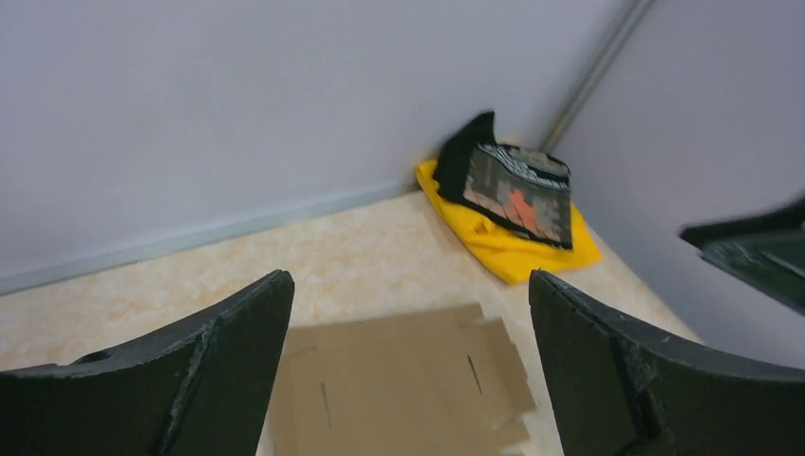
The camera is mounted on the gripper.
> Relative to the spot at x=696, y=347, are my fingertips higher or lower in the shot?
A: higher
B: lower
A
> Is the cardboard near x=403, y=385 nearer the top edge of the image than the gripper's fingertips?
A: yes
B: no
B
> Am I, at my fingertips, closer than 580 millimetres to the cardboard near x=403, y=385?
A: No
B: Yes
B
